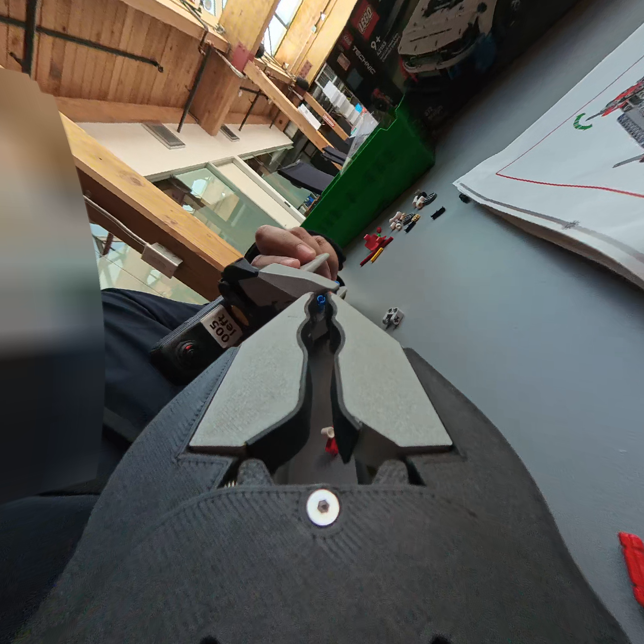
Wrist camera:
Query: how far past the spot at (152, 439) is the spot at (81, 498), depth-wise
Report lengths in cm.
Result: 16.7
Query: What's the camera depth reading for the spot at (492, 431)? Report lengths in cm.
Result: 6.8
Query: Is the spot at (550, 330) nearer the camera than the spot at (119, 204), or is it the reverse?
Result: spot at (550, 330)
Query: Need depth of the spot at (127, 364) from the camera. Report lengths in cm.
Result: 33.3
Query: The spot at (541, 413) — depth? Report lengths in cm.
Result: 11.3
